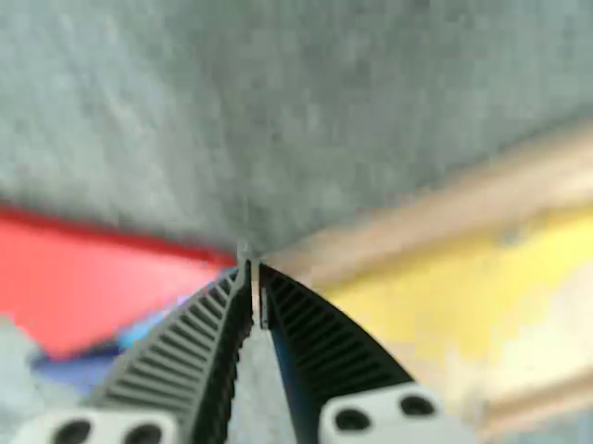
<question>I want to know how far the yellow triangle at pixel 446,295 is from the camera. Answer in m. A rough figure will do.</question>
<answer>Around 0.15 m.</answer>
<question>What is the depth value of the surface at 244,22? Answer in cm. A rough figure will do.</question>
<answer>Roughly 10 cm.</answer>
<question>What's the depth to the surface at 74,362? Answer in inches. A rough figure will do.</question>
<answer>Roughly 6 in.</answer>
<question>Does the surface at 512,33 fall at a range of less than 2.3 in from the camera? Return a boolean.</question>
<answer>false</answer>
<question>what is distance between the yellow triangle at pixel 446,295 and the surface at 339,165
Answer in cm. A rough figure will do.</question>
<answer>Best guess: 6 cm.</answer>
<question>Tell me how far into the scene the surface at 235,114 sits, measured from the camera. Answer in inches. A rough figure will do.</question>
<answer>Around 5 in.</answer>
